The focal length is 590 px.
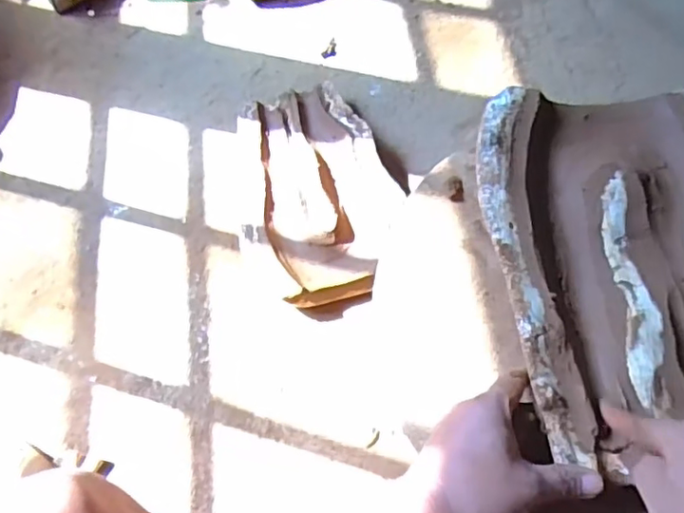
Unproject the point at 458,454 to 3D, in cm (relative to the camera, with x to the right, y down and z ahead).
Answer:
(7.4, 12.5, 37.3)

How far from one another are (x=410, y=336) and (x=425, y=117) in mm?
362

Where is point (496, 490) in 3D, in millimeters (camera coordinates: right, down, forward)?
(96, 146, 368)

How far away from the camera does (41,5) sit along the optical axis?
1054 mm

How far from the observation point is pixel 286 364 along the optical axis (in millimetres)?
784

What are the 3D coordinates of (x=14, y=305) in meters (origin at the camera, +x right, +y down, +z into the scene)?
(-0.466, 0.070, 0.839)

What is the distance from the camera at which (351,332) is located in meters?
0.80

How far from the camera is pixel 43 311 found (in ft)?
2.75

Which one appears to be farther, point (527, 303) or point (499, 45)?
point (499, 45)

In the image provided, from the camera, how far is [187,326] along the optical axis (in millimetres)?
818

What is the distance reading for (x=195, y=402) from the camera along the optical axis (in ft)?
2.54

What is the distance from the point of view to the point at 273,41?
1006 mm

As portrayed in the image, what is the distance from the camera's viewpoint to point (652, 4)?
1018mm

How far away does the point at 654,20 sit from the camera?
39.56 inches

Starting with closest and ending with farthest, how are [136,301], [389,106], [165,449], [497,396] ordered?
[497,396]
[165,449]
[136,301]
[389,106]

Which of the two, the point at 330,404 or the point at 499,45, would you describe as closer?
the point at 330,404

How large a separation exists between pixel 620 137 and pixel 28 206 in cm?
81.5

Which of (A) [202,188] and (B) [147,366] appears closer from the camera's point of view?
(B) [147,366]

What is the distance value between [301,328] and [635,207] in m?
0.45

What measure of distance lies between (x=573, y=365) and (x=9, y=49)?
106.9 cm

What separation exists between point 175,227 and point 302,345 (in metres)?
0.27

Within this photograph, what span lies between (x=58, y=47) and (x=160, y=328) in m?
0.57

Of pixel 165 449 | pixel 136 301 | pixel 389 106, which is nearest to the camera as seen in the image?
pixel 165 449
